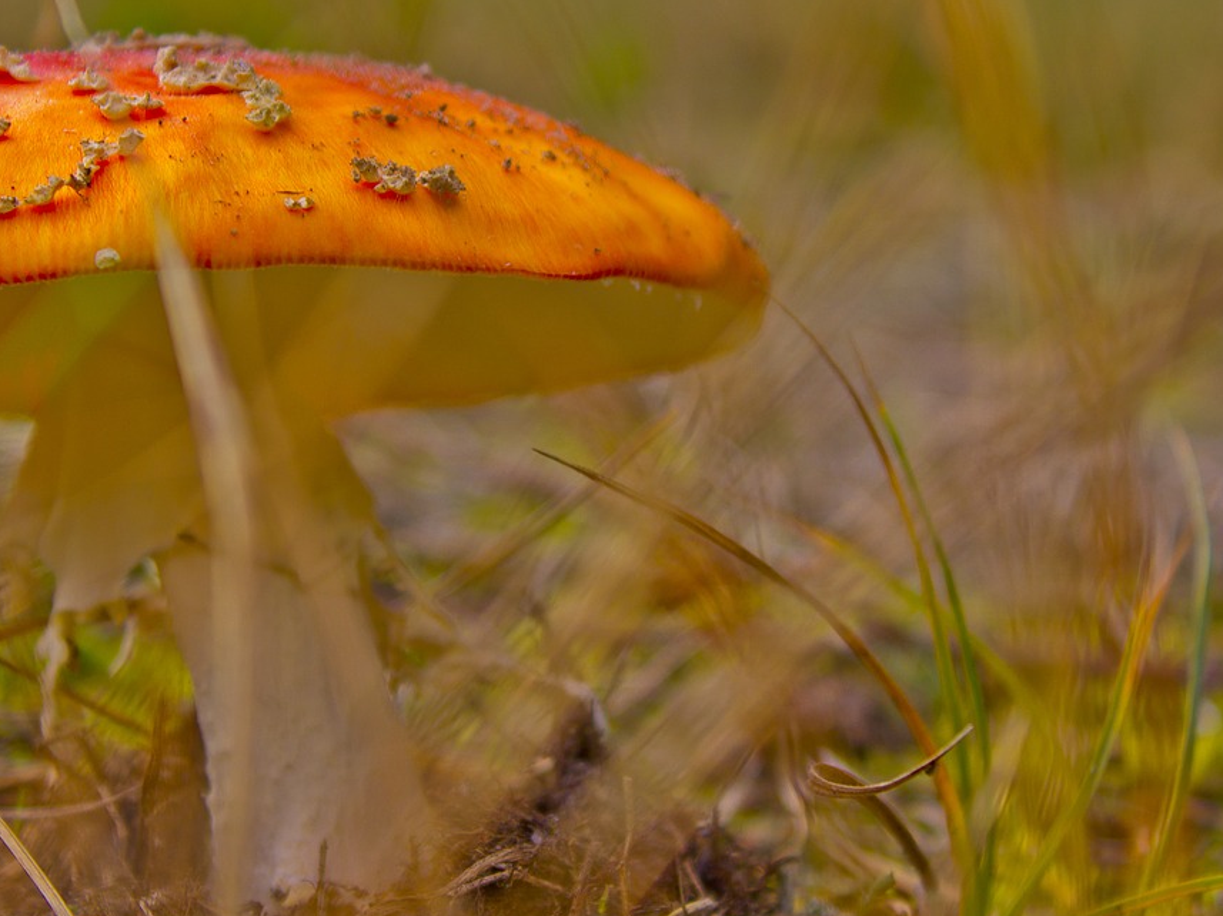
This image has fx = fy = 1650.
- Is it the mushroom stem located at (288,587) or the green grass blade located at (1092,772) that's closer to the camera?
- It looks like the green grass blade is nearer.
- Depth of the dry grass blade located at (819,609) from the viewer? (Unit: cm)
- That's 15.9 cm.
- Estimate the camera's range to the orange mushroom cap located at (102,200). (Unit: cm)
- Estimated at 14.2 cm.
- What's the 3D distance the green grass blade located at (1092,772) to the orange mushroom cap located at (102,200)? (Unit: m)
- Around 0.107 m.
